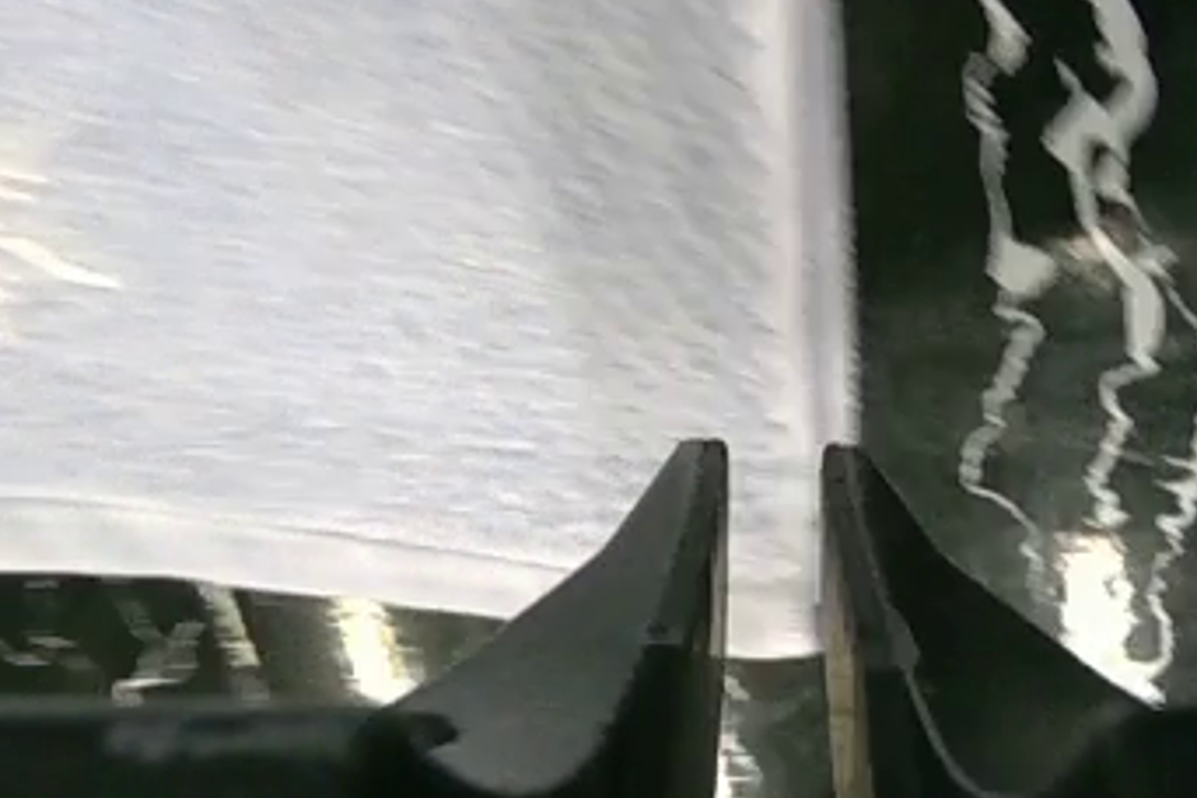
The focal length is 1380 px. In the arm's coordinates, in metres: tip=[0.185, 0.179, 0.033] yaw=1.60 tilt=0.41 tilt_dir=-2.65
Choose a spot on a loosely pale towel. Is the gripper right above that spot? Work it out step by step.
Loosely pale towel: at (250, 120)
Going straight down, the gripper lands at: (818, 344)
Offset right in the picture ~ -0.072 m
Offset up in the picture ~ 0.027 m
Picture right, in the arm's axes = (cos(yaw), sin(yaw)) = (cos(1.60), sin(1.60)) = (-0.029, 1.000)
Picture up, in the arm's axes = (-sin(yaw), cos(yaw)) = (-1.000, -0.029)
Move = offset right * picture right + offset up * picture up = -0.072 * (-0.029, 1.000) + 0.027 * (-1.000, -0.029) = (-0.025, -0.073) m
Target = tip + move = (0.185, 0.179) + (-0.025, -0.073) = (0.160, 0.106) m
Distance to move = sqrt((-0.025)**2 + (-0.073)**2) = 0.077 m
Lined up (within 0.02 m)? 0.077 >= 0.02, so no
